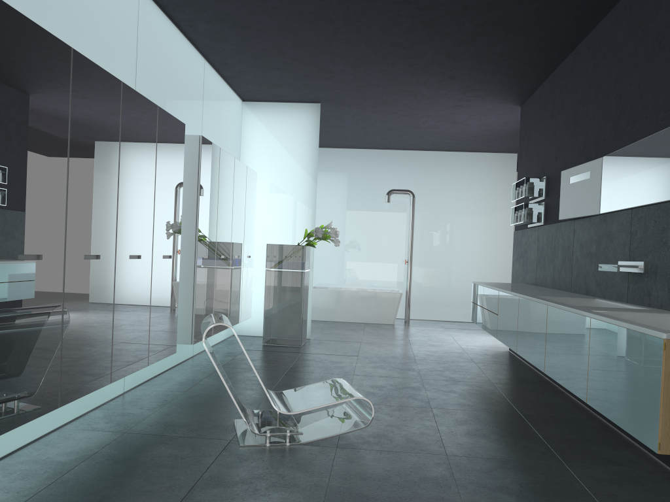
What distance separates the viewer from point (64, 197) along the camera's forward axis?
11.6ft

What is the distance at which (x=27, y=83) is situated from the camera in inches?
122

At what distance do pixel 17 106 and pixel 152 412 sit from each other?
2.72 m

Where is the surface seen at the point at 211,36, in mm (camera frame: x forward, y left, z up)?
(6583, 1407, 2575)

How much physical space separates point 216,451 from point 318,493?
36.9 inches

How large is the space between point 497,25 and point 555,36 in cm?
71

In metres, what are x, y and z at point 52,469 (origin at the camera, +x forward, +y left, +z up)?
(3.52, 1.71, -1.25)

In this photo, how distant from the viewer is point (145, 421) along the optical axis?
4.55 m

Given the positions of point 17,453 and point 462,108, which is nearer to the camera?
point 17,453

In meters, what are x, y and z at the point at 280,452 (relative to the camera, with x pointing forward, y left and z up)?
(3.99, 0.38, -1.30)

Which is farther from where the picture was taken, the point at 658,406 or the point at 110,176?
the point at 110,176

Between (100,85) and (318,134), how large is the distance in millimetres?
5556

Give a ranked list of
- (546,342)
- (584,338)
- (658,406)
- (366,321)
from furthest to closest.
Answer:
1. (366,321)
2. (546,342)
3. (584,338)
4. (658,406)

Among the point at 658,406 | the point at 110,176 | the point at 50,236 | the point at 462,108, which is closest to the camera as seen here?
the point at 658,406

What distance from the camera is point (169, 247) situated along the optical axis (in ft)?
17.4

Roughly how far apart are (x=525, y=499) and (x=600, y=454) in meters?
1.20

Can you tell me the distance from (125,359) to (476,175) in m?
9.94

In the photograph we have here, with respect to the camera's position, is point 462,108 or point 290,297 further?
point 462,108

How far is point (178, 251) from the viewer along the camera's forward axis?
18.2 feet

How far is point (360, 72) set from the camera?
764 centimetres

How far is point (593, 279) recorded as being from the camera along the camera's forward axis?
18.2ft

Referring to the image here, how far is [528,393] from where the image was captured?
242 inches

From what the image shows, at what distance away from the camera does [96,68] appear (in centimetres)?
384
